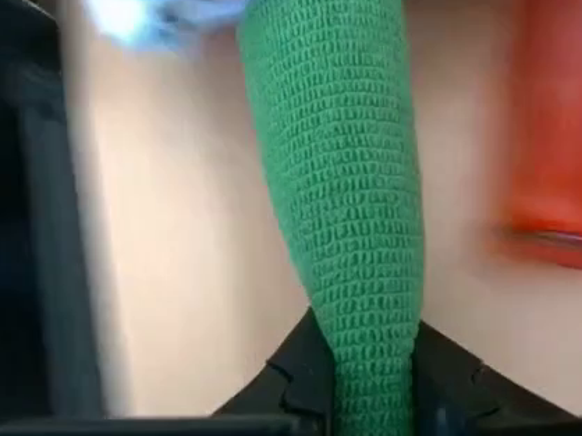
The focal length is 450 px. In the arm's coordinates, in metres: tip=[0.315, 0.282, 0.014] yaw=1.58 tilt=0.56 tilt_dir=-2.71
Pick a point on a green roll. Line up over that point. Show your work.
Green roll: at (322, 42)
Spot straight below the gripper: (357, 324)
Offset right in the image ≈ -0.001 m
Offset up in the image ≈ 0.056 m
Image right, in the arm's axes = (cos(yaw), sin(yaw)) = (cos(1.58), sin(1.58)) = (-0.009, 1.000)
Image up, in the arm's axes = (-sin(yaw), cos(yaw)) = (-1.000, -0.009)
Move = offset right * image right + offset up * image up = -0.001 * (-0.009, 1.000) + 0.056 * (-1.000, -0.009) = (-0.056, -0.002) m
New position = tip + move = (0.315, 0.282) + (-0.056, -0.002) = (0.259, 0.280) m
Length of the move = sqrt((-0.056)^2 + (-0.002)^2) = 0.056 m
Lined up before moving (within 0.02 m)? 0.056 >= 0.02, so no
